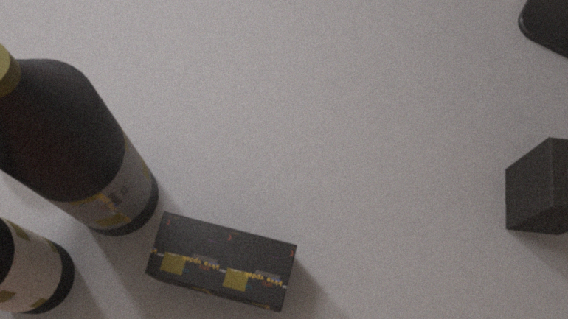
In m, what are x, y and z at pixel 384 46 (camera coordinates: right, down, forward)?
(0.119, -0.133, 0.691)

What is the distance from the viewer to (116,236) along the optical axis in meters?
0.61

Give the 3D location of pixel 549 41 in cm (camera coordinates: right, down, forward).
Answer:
(31.0, -13.8, 68.7)

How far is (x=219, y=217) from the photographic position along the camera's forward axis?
24.54 inches

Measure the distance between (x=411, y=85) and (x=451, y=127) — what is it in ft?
0.21

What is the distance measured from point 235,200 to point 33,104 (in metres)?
0.30

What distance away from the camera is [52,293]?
1.816 feet

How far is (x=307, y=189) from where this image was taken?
0.64 m

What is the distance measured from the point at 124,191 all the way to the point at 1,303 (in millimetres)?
135

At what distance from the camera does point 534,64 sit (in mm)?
688

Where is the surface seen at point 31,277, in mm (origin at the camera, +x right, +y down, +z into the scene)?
(-216, 101, 496)

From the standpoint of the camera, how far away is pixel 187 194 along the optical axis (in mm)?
630

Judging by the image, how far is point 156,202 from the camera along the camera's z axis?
61.8 centimetres

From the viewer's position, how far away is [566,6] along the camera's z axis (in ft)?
2.30

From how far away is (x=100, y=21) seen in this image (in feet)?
2.27

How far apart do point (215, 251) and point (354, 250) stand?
6.20 inches
